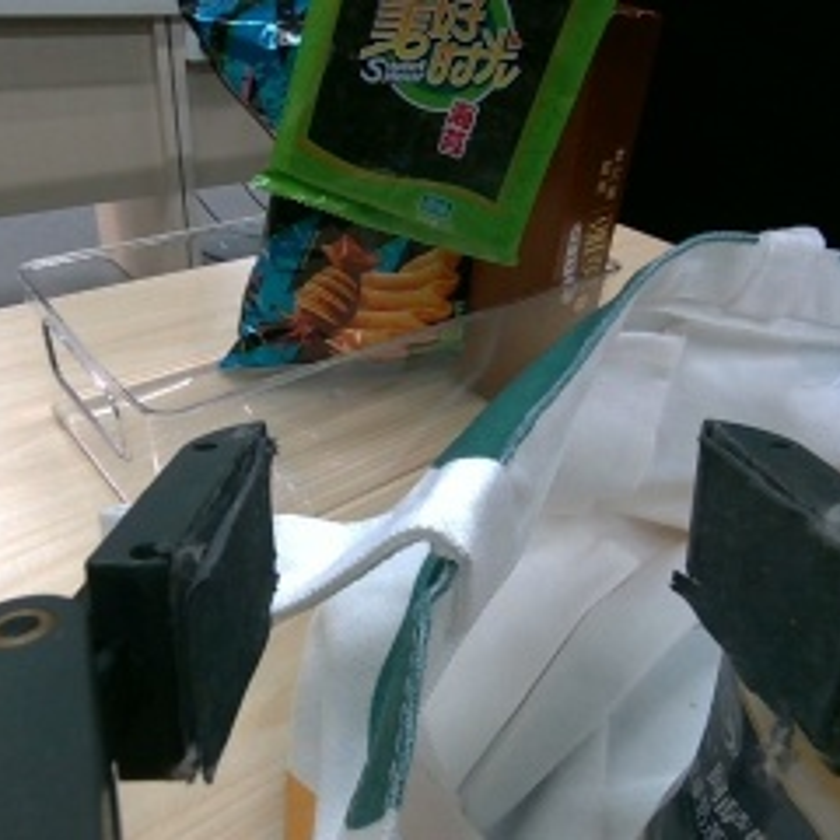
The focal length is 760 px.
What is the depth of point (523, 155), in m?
0.312
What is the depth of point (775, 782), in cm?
13.4
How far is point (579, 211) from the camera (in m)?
0.346
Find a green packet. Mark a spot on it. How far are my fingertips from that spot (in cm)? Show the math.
Where the fingertips would meet: at (493, 463), depth ≈ 11.2 cm
Green packet: at (435, 82), depth ≈ 30.6 cm
Forward = object depth - fingertip depth = 30.6 - 11.2 = 19.4 cm
Right of the fingertips ≈ -0.4 cm
Down from the fingertips ≈ -14.3 cm
Total distance = √(forward² + right² + down²) = √(19.4² + (-0.4)² + (-14.3)²) = 24.1 cm
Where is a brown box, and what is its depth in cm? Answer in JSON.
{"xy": [575, 215], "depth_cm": 34.5}
